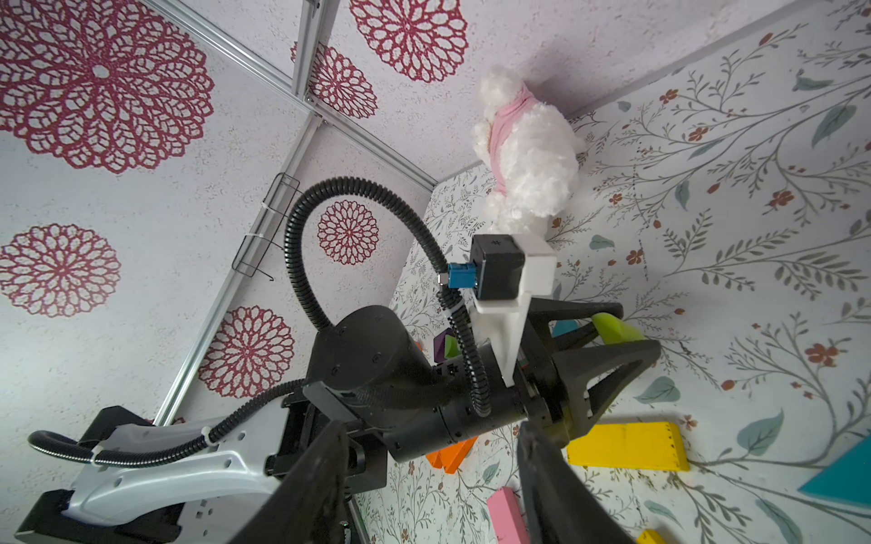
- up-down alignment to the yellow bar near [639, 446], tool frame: down 5.4 in
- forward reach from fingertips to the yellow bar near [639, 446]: 3.7 in
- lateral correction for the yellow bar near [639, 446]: right
